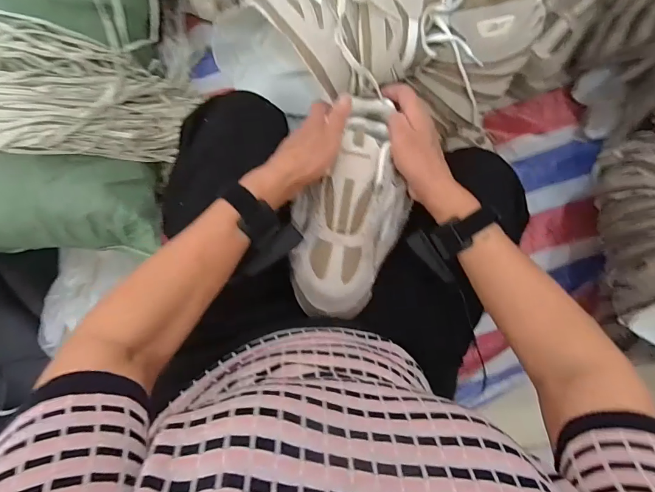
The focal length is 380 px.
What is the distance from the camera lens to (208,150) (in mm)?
444

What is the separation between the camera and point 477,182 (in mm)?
495

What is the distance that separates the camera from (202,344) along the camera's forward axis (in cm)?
45.2

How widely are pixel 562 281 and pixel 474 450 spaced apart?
2.246 feet

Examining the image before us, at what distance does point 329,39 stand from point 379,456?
39.0 centimetres

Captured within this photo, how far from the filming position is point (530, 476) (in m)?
0.216

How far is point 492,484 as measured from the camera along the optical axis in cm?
20.5

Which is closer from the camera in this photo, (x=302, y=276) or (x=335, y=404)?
(x=335, y=404)

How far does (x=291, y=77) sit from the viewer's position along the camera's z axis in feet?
1.774

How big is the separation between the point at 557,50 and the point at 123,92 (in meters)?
0.736

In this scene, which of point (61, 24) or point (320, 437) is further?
point (61, 24)

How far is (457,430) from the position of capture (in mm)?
239

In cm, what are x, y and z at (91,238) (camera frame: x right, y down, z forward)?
(-43.3, -1.4, 69.3)

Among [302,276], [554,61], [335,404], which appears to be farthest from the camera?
[554,61]

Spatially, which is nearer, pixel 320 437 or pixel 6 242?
pixel 320 437

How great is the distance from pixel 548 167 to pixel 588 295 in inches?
10.47

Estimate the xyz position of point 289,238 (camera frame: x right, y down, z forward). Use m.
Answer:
(-0.040, -0.008, 0.404)

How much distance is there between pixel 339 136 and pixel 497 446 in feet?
1.025

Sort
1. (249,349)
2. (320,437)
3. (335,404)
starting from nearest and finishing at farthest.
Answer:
(320,437) → (335,404) → (249,349)

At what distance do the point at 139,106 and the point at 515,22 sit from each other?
64.2cm

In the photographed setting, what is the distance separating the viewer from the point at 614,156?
59.0 cm

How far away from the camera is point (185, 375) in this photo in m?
0.432

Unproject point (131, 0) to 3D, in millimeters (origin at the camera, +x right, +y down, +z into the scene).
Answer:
(-366, -456, 705)
